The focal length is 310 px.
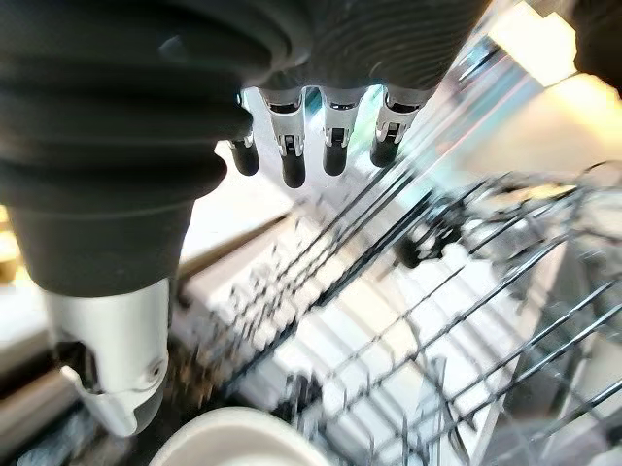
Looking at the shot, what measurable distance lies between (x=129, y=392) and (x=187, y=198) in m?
0.13

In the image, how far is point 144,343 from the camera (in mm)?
136

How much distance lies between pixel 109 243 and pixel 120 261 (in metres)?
0.01

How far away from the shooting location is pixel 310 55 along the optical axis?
69 millimetres

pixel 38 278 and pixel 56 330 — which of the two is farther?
pixel 56 330

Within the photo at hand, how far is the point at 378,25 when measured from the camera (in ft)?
0.21

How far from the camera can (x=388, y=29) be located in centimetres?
6.6

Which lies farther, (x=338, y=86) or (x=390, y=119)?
(x=390, y=119)

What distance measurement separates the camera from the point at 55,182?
0.180ft

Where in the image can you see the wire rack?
(456, 321)

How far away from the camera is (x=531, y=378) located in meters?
0.28

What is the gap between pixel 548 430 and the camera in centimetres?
24.6

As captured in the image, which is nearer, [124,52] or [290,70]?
[124,52]

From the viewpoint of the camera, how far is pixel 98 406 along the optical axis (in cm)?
14.8

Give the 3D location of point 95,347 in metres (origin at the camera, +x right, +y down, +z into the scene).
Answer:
(-0.081, 0.040, 0.124)

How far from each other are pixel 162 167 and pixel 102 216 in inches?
0.61

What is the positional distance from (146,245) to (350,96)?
9.1cm

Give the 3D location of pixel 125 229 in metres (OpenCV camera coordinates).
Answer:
(-0.041, -0.004, 0.072)
